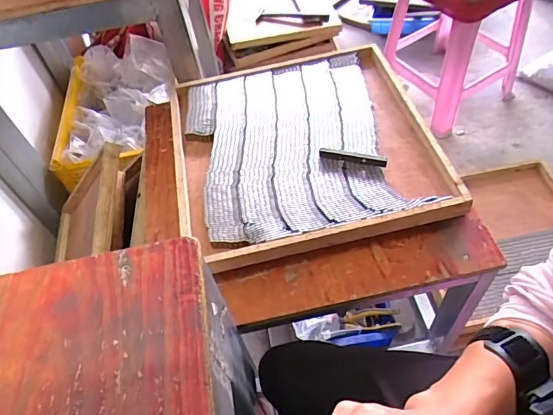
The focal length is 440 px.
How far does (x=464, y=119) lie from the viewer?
140.6cm

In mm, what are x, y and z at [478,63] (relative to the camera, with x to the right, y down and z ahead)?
(732, -523, 1584)

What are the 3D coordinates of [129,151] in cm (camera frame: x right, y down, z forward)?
(-36.2, -13.8, 107.6)

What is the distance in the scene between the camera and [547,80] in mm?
1430

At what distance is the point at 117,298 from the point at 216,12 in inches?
50.56

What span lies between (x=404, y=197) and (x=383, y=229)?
55mm

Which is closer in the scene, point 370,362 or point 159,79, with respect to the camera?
point 370,362

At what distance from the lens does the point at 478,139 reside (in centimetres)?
139.3

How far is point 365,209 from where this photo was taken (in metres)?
0.60

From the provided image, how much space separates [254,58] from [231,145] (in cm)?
95.7

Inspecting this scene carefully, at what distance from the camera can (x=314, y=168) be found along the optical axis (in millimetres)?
665

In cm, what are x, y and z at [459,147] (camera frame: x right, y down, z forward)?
(57.7, -18.8, 138.0)

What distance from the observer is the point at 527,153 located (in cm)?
134.7

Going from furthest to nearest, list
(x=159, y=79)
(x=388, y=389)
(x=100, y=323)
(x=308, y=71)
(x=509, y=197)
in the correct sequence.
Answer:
(x=159, y=79)
(x=509, y=197)
(x=308, y=71)
(x=388, y=389)
(x=100, y=323)

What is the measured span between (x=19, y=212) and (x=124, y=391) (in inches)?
34.98

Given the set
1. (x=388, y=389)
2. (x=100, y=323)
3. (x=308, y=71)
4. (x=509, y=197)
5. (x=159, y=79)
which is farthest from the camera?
(x=159, y=79)

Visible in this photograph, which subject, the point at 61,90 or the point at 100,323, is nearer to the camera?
the point at 100,323

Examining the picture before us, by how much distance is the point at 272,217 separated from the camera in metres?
0.61

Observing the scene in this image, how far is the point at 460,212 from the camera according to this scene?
1.979ft

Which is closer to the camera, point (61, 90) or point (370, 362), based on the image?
point (370, 362)

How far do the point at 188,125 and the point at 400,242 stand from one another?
15.98 inches

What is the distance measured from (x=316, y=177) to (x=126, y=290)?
350mm

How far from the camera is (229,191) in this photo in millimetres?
651
